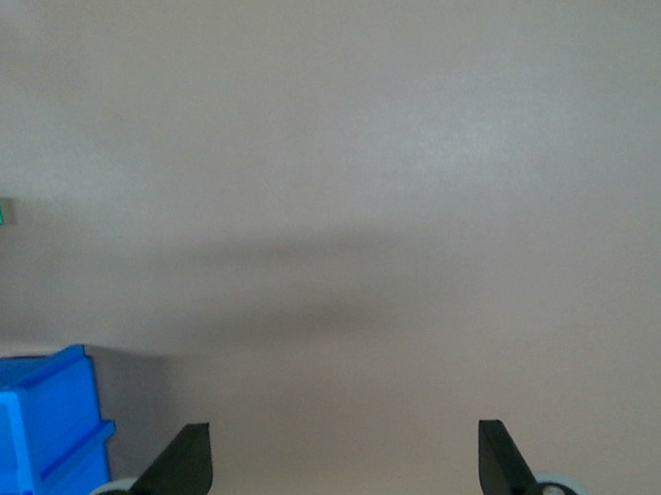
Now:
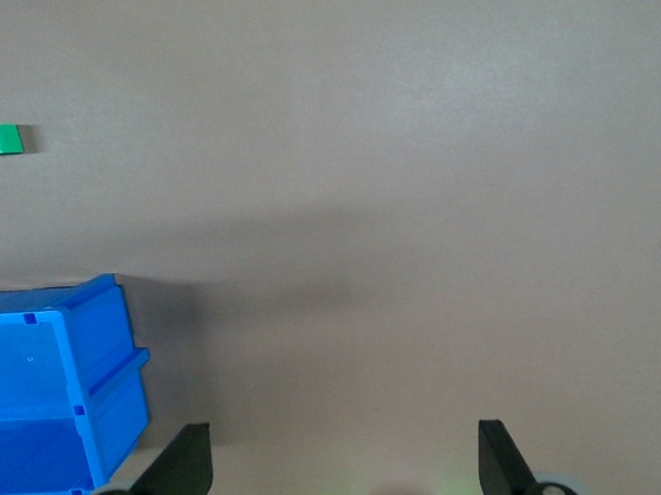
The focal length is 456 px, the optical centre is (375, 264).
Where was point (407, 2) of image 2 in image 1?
[383, 91]
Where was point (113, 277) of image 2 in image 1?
[83, 348]
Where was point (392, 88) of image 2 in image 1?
[367, 171]
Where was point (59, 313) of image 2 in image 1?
[14, 395]
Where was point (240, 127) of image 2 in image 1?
[216, 204]
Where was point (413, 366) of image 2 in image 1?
[387, 447]
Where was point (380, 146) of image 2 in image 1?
[355, 225]
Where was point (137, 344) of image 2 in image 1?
[104, 416]
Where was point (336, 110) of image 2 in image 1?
[311, 190]
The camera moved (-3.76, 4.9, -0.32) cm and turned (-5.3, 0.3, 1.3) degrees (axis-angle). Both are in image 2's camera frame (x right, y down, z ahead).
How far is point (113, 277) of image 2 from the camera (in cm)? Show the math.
Match in image 1: (83, 348)
Lens distortion: small
Without the rotation = (83, 348) rotated by (5.3, -0.3, -1.3) degrees = (85, 312)
Disparity in y = 312 − 277 = 35 px
Pixels from centre = 312 − 264 = 48 px
Depth = (focal length × move down − pixels from centre × move ahead) / disparity = (456 × 4.9 − 48 × (-0.32)) / 35 = (2234.4 − (-15.36)) / 35 = 2249.76 / 35 = 64.3 cm
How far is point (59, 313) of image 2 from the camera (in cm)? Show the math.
Match in image 1: (14, 395)
Lens distortion: small
Without the rotation = (14, 395) rotated by (5.3, -0.3, -1.3) degrees = (21, 359)
Disparity in y = 359 − 313 = 46 px
Pixels from centre = 359 − 264 = 95 px
Depth = (focal length × move down − pixels from centre × move ahead) / disparity = (456 × 4.9 − 95 × (-0.32)) / 46 = (2234.4 − (-30.4)) / 46 = 2264.8 / 46 = 49.2 cm
